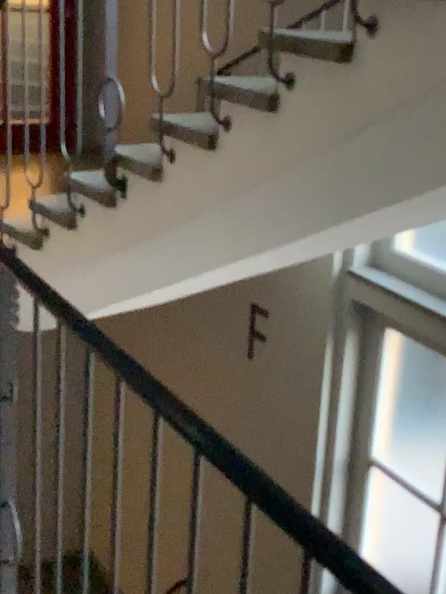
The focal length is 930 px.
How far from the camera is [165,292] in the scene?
3.65 m

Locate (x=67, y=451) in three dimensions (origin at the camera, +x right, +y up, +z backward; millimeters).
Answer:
(-311, -309, -1913)

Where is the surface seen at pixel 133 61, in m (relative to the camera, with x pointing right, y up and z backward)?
(-0.29, 0.76, -2.96)

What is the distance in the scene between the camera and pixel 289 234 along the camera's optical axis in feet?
9.92

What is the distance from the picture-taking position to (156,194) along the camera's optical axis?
3.08 metres

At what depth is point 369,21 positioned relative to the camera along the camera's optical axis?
2128mm

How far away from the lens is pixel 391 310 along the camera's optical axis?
16.1 ft

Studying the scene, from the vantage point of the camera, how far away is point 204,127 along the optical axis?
9.02 ft

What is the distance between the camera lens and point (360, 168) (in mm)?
2426

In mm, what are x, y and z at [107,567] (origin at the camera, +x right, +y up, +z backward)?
(-225, -529, -1883)

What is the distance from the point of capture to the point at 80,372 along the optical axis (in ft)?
6.12

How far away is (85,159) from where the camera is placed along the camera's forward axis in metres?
3.37

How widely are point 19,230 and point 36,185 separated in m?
0.22
